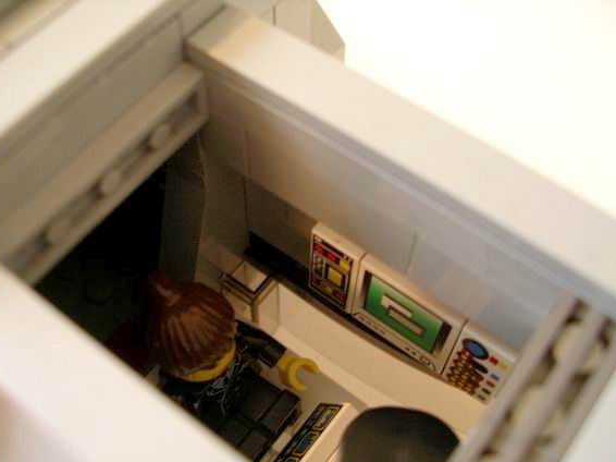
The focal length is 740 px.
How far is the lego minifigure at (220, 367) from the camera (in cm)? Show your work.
Edges: (144, 299), (299, 413)
Actual span ≈ 2.9 cm
Span in the image = √((299 − 144)² + (413 − 299)²) = 192 px
Depth = focal length × actual span / span in the image = 740 × 2.9 / 192 = 11.2 cm
